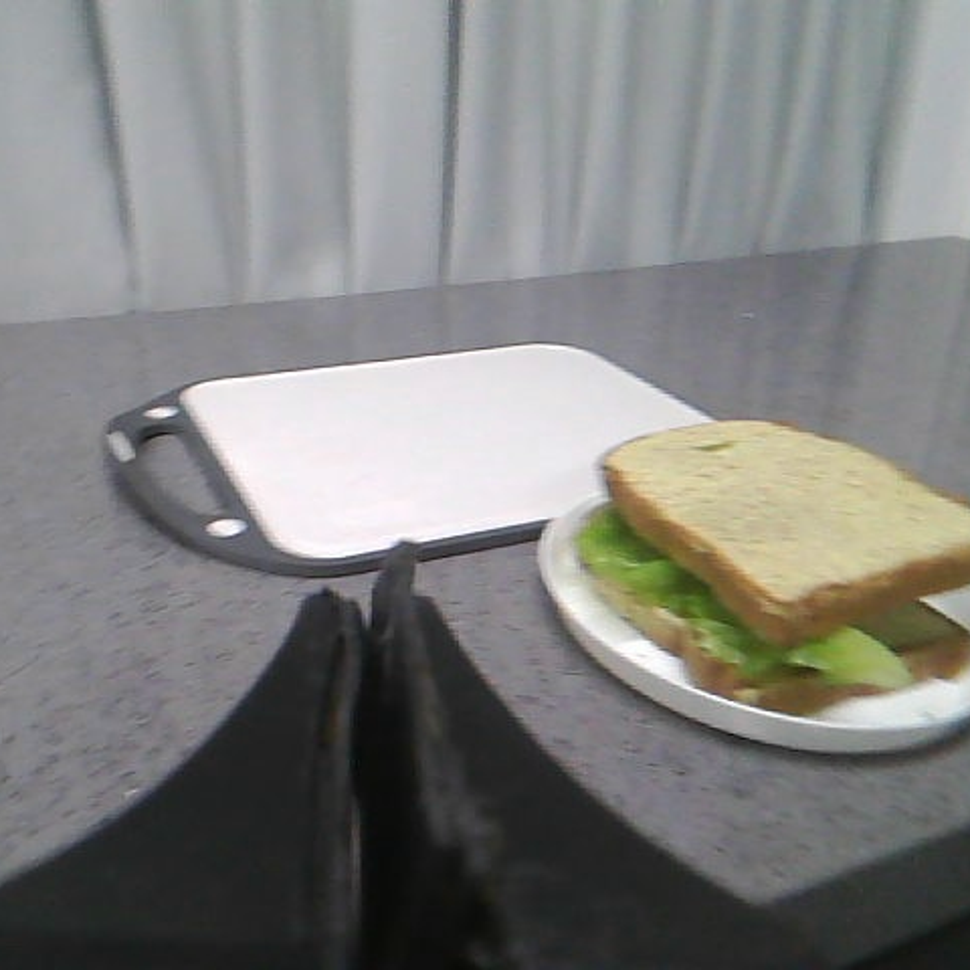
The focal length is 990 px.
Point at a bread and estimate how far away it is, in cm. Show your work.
Position in the image: (811, 536)
Endpoints: (615, 448), (921, 595)
Apparent size = √((921 − 615)² + (595 − 448)²) = 339 px
Real size ≈ 13.9 cm
Depth = focal length × real size ÷ apparent size = 990 × 13.9 ÷ 339 = 40.6 cm
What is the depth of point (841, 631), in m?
0.346
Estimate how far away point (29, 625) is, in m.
0.411
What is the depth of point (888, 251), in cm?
107.8
